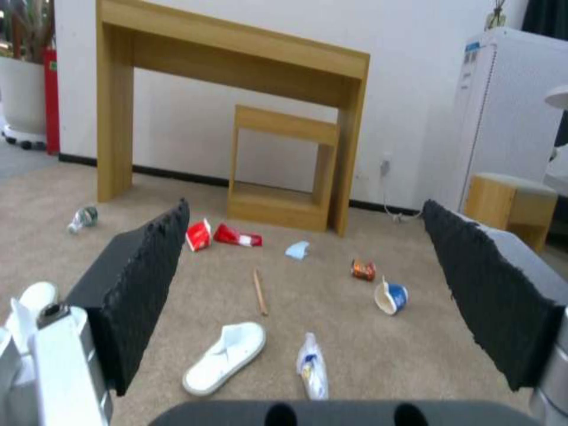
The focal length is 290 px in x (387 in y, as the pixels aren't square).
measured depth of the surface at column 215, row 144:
2.07 metres
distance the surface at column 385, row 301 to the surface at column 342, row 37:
1.52 metres
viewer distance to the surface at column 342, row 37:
2.01 metres
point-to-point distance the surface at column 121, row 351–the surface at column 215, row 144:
2.09 metres
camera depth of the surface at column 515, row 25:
2.16 metres
